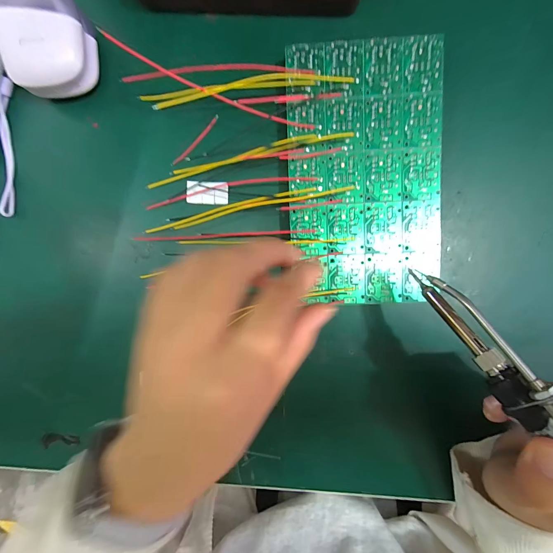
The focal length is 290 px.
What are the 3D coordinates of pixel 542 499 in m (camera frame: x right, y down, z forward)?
(0.119, 0.100, 0.129)

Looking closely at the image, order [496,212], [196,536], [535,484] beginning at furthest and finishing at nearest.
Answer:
1. [496,212]
2. [196,536]
3. [535,484]

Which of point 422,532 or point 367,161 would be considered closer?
point 367,161

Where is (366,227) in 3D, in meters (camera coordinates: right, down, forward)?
(0.062, -0.034, 0.199)

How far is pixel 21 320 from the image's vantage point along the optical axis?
27.1 cm

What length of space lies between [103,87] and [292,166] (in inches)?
5.96

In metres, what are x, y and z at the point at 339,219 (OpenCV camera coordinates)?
(0.043, -0.039, 0.200)

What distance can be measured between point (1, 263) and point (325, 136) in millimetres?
277

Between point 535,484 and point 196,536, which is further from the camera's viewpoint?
point 196,536

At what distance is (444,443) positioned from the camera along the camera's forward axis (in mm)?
223

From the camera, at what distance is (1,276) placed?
0.800 feet

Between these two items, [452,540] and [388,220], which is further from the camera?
[452,540]

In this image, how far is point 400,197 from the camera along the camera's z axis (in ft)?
0.65

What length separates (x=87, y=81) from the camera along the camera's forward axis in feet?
0.65

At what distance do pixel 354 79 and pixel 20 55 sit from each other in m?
0.21

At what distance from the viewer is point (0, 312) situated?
0.836ft

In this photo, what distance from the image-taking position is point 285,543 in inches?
8.50

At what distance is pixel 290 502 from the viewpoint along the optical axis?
239 mm

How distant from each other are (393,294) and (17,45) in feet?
0.94

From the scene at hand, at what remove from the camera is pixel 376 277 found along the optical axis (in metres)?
0.20

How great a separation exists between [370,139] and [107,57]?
19.5 cm

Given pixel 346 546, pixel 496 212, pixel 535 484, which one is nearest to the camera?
pixel 535 484

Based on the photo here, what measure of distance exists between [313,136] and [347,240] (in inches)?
2.91
